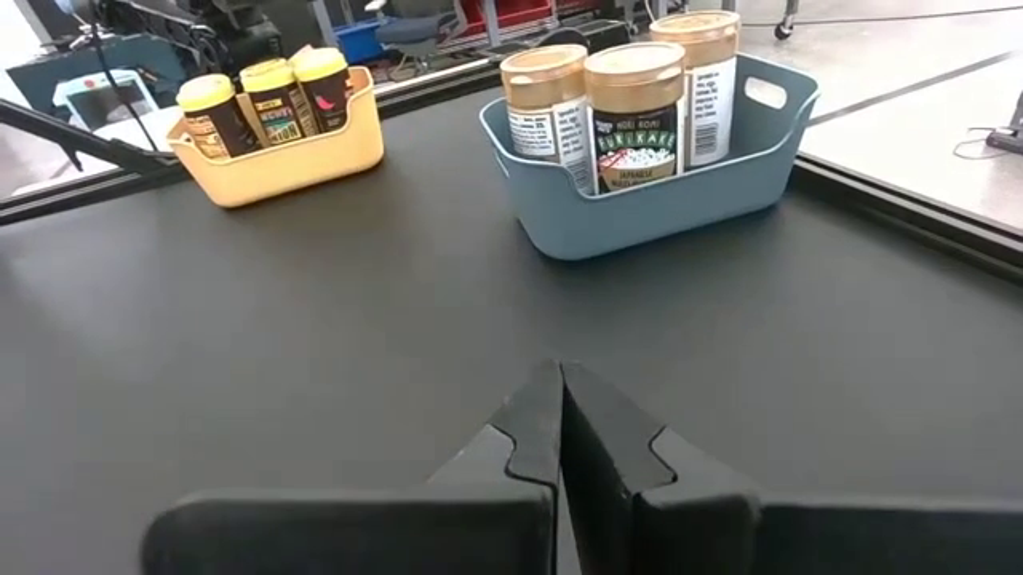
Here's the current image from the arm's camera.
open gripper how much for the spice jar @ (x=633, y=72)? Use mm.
Maybe 55 mm.
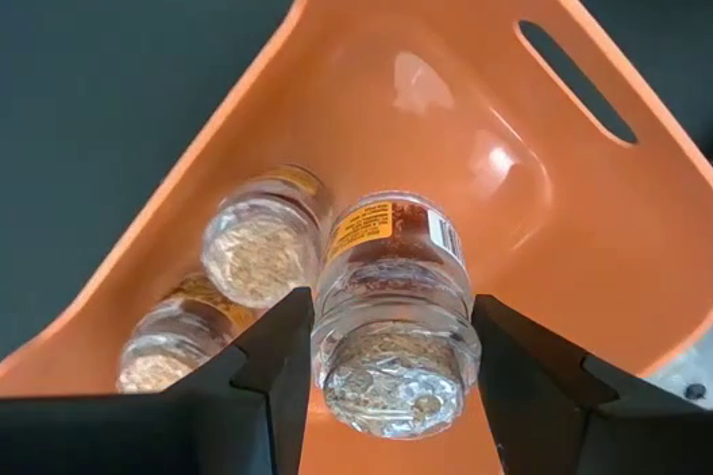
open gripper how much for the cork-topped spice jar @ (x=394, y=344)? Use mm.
Maybe 33 mm.
